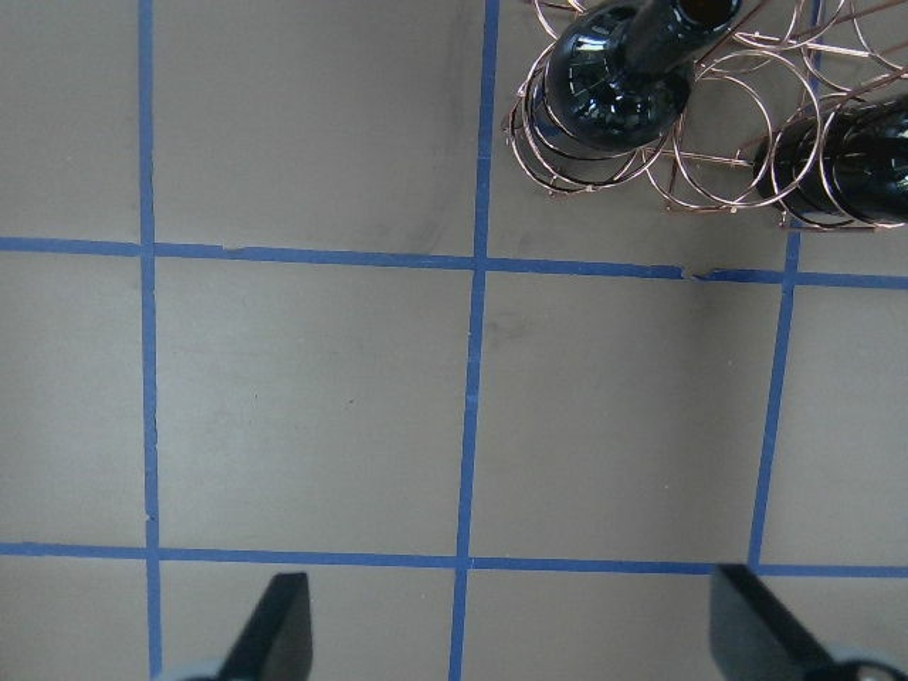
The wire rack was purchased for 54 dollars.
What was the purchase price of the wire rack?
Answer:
54 dollars.
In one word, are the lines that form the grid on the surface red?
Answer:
Blue.
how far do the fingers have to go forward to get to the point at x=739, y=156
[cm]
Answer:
33.7
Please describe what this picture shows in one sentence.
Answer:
A grey surface is marked with a grid of blue lines, with dark glossy bottles in a copper-coloured wire rack at the upper right and two dark gripper fingers at the bottom edge.
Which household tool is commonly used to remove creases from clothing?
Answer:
An iron.
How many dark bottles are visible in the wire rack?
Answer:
There are two dark bottles visible.
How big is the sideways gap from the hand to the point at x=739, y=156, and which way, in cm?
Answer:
19.5 right
